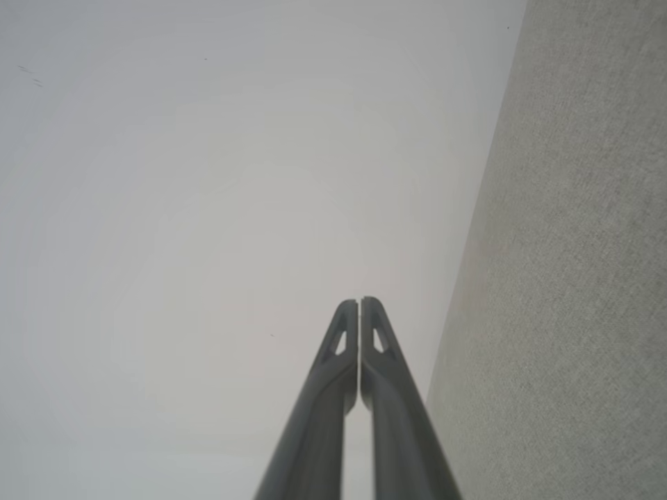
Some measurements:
<question>Can you tell how far the surface at (556, 307) is from the camera? (in centimetres) Roughly is fine. Answer in a sentence.</question>
<answer>The distance from the camera to the surface at (556, 307) is 21 cm.</answer>
<question>Can you tell how far the surface at (567, 453) is from the camera? (in centimetres) Roughly is fine. Answer in a sentence.</question>
<answer>The distance from the camera to the surface at (567, 453) is 20 cm.</answer>
<question>Can you tell how far the surface at (498, 187) is from the camera? (in centimetres) Roughly is fine. Answer in a sentence.</question>
<answer>The distance from the camera to the surface at (498, 187) is 32 cm.</answer>
<question>Can you tell how far the surface at (554, 432) is from the camera? (in centimetres) Roughly is fine. Answer in a sentence.</question>
<answer>The distance from the camera to the surface at (554, 432) is 21 cm.</answer>
<question>Can you tell how far the surface at (35, 326) is from the camera? (in centimetres) Roughly is fine. Answer in a sentence.</question>
<answer>The distance from the camera to the surface at (35, 326) is 66 cm.</answer>
<question>Can you tell how far the surface at (105, 66) is from the camera? (in centimetres) Roughly is fine. Answer in a sentence.</question>
<answer>The distance from the camera to the surface at (105, 66) is 47 cm.</answer>
<question>If you stretched a string from the surface at (498, 187) straight to the surface at (35, 326), how long would it be? (in centimetres) Roughly is fine. Answer in a sentence.</question>
<answer>Measured point to point, the surface at (498, 187) and the surface at (35, 326) are 81 cm apart.</answer>
<question>Report the point-to-point distance between the surface at (556, 307) and the surface at (554, 432). (in centimetres) Roughly is fine. Answer in a sentence.</question>
<answer>distance from the surface at (556, 307) to the surface at (554, 432) is roughly 8 cm</answer>
